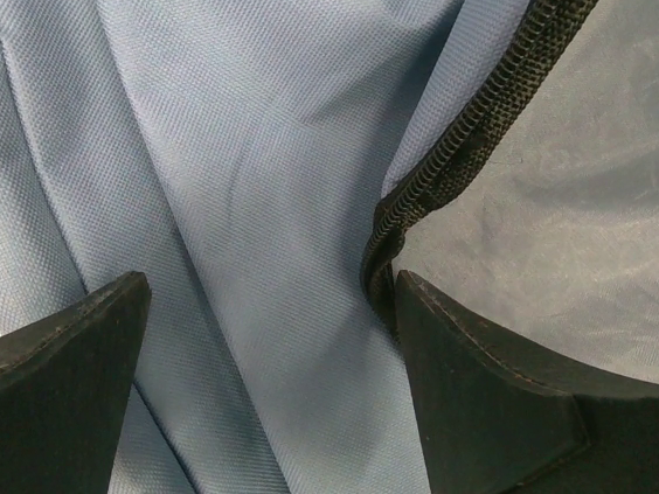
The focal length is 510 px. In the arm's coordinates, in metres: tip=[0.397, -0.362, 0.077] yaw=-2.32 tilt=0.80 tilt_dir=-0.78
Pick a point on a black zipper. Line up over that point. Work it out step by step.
Black zipper: pixel (459, 148)
Spot straight below the gripper: (270, 277)
Offset right in the image ~ 0.044 m
Offset up in the image ~ 0.037 m
Image right, in the arm's axes = (cos(yaw), sin(yaw)) = (cos(-2.32), sin(-2.32)) = (-0.681, -0.732)
Image up, in the arm's axes = (-sin(yaw), cos(yaw)) = (0.732, -0.681)
Move = offset right * image right + offset up * image up = 0.044 * (-0.681, -0.732) + 0.037 * (0.732, -0.681) = (-0.003, -0.057) m
New position = tip + move = (0.397, -0.362) + (-0.003, -0.057) = (0.394, -0.419) m
Distance to move = sqrt((-0.003)**2 + (-0.057)**2) = 0.057 m
Lined up before moving (within 0.02 m)? 0.057 >= 0.02, so no
